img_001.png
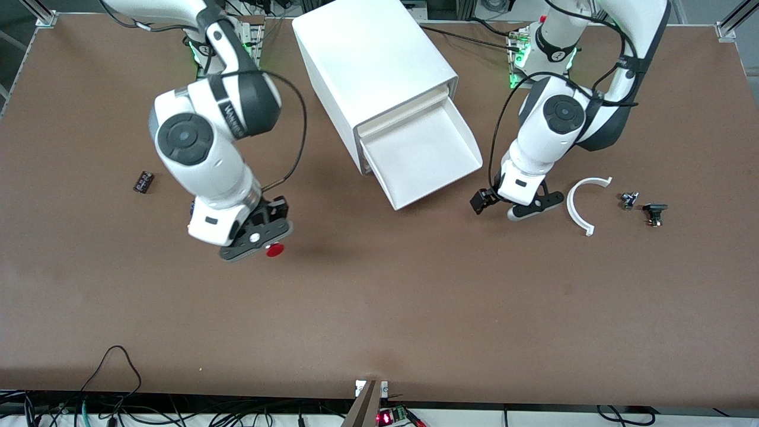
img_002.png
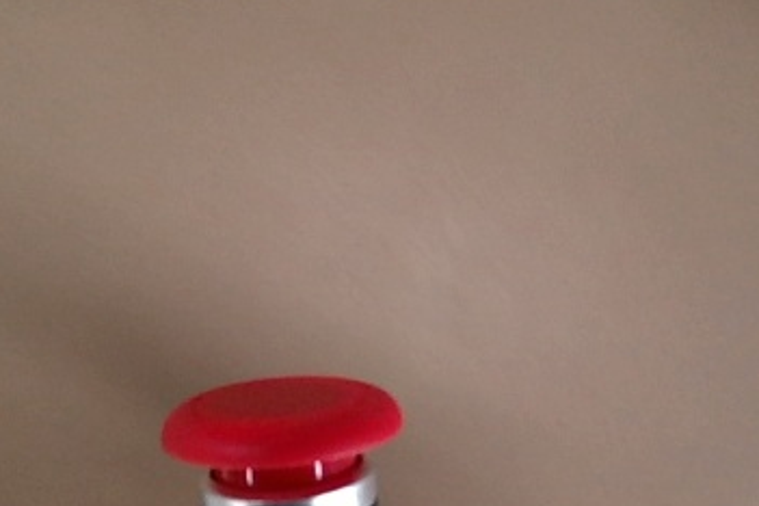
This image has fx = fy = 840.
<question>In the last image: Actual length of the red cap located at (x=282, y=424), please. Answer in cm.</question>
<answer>3.9 cm.</answer>
